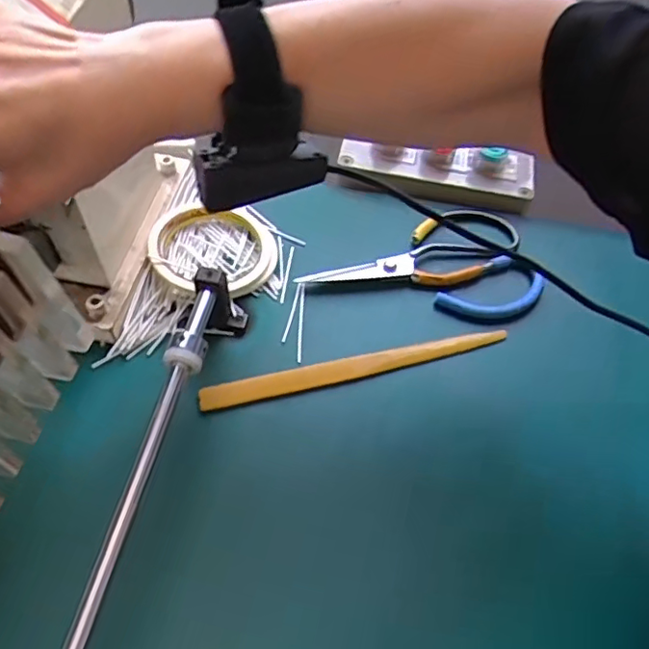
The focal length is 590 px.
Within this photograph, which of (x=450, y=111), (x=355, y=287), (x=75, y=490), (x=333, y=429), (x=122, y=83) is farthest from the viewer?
(x=355, y=287)

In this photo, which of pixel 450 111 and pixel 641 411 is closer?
pixel 450 111

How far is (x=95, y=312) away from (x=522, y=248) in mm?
351

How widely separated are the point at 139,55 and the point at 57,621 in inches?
12.49

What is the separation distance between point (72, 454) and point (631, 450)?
39.0 cm

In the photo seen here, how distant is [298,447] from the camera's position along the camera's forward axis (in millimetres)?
421

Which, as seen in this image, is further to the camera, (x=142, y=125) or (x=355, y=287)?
(x=355, y=287)

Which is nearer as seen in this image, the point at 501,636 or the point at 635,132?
the point at 635,132

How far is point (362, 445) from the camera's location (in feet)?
1.405

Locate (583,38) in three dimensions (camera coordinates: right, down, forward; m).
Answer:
(0.114, -0.126, 0.261)

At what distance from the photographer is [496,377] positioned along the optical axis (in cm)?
44.0

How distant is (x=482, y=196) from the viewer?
0.533 metres

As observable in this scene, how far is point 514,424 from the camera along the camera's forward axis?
0.440 meters

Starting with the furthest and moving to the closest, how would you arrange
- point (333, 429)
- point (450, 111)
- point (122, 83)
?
point (333, 429) > point (450, 111) > point (122, 83)

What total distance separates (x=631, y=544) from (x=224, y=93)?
40.8 cm

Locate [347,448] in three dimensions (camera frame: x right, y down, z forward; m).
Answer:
(0.016, 0.089, 0.427)

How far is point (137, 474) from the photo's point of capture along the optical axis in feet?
1.222

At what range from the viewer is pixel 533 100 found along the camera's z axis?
28.9cm

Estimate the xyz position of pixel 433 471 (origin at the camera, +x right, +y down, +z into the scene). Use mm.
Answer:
(80, 108, 435)

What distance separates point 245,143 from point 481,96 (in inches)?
4.60

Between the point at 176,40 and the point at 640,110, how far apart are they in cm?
20.4

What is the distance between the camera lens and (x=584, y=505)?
0.432 m

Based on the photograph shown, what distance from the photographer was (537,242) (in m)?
0.509
